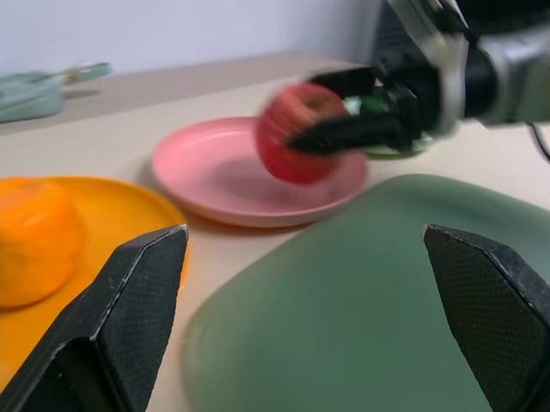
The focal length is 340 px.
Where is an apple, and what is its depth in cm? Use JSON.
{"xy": [301, 105], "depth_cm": 23.8}
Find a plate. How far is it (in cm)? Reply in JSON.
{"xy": [207, 163], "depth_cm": 32.8}
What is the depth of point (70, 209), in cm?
19.6
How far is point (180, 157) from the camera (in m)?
0.330
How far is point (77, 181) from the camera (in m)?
0.267
